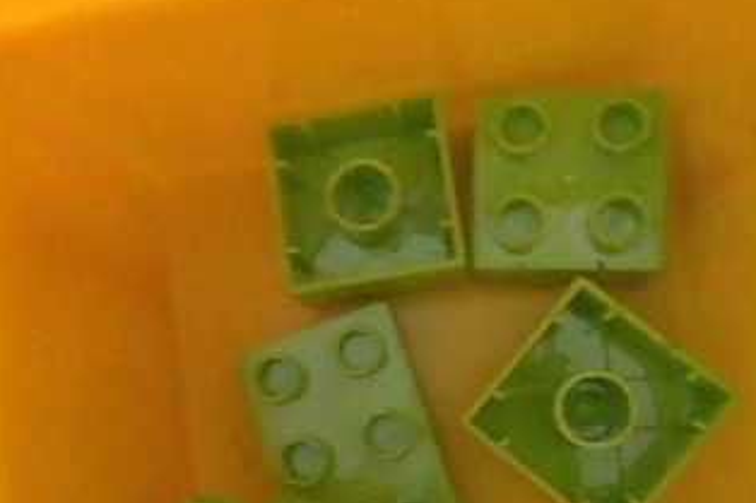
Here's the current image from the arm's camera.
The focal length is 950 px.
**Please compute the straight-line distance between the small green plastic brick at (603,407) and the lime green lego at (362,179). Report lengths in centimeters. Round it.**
6 centimeters

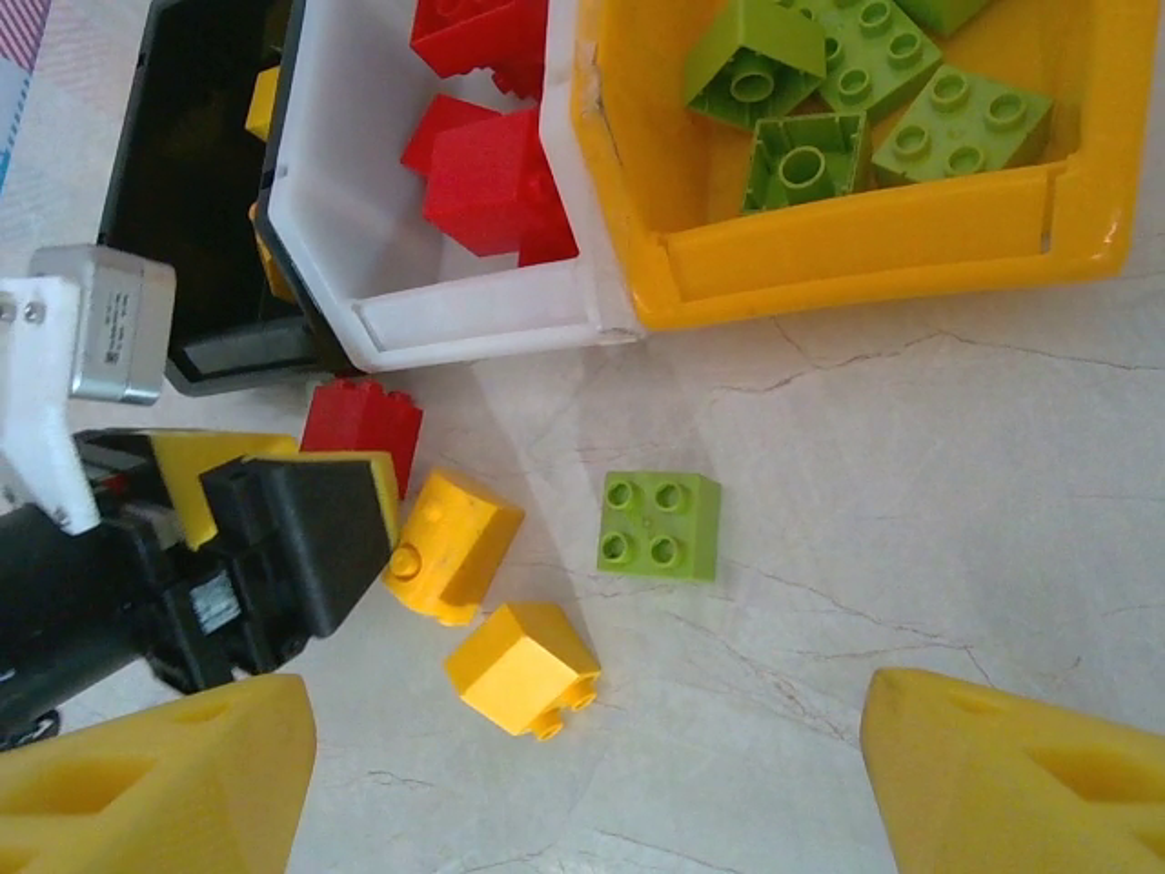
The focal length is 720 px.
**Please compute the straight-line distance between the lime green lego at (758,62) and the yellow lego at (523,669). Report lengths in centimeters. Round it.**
20 centimeters

